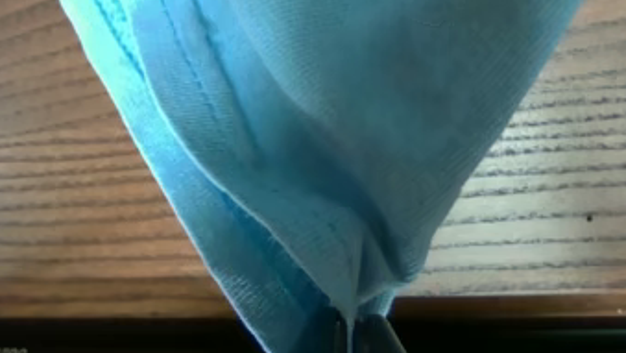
Measure the straight-line distance from point <477, 261> to point <551, 324>. Use cm. Number only.
=> 3.5
Is point <331, 50> at a shallower depth than point <48, 126>? Write 1 for yes and 0 for no.
=> 1
Camera-to-point <176, 331> range (cm)? Number only.
=> 24.7
Which object lies further away from the lens, point <551, 324> or point <532, 65>?
=> point <551, 324>
How far back from the lens is point <458, 255> (cm)? Number only.
=> 19.6
Estimate, in the real 3D scene, the distance from point <176, 331> to point <331, 50>. Use cm. Number only.
=> 14.9
please estimate depth for point <477, 261>
Use cm. Number only.
=> 19.6
